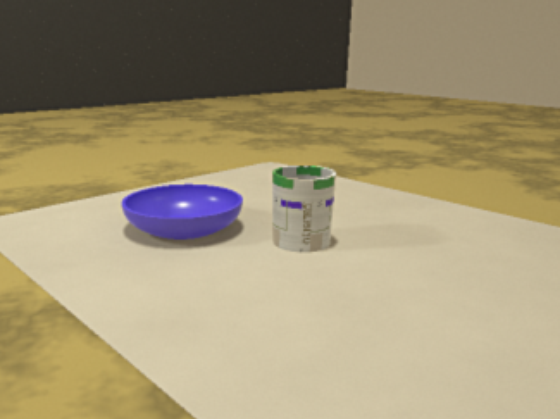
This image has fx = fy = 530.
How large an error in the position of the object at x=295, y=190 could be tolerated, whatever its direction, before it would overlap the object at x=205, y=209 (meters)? 0.02 meters
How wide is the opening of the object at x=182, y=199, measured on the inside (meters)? 0.08 meters
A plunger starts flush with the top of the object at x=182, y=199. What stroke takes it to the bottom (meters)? 0.02 meters
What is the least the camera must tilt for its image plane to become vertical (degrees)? 17 deg
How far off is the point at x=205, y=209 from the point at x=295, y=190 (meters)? 0.10 meters
